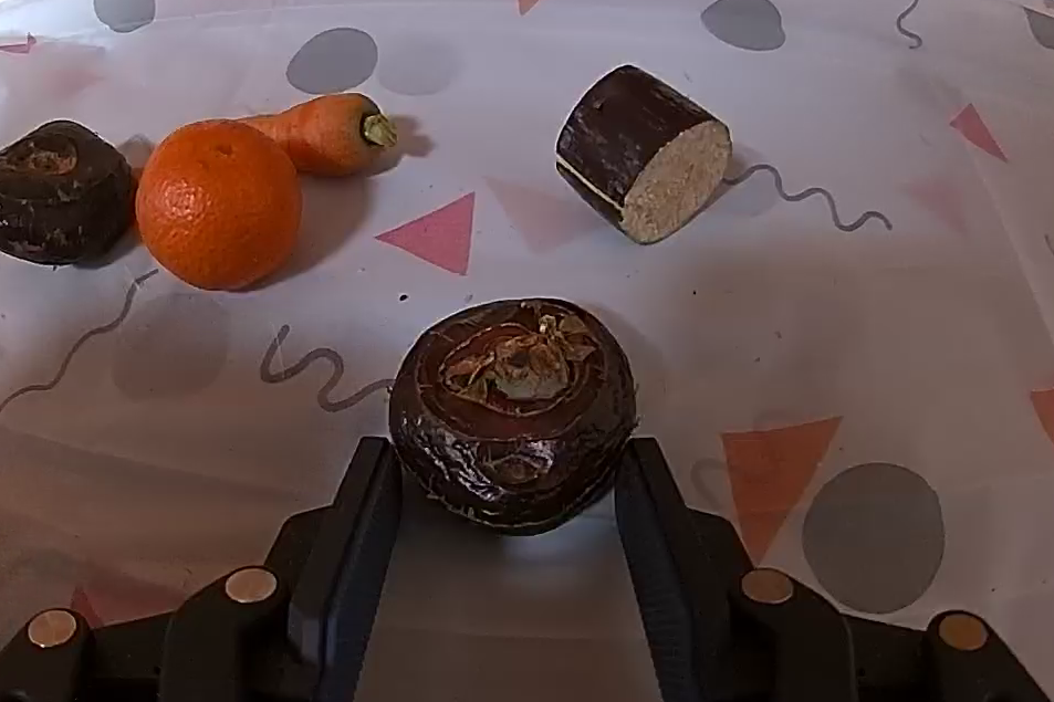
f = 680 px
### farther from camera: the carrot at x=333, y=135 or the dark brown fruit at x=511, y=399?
the carrot

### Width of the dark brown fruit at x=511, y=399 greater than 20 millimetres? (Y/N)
Y

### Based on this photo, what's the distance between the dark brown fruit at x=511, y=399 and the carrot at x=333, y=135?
around 8.9 centimetres

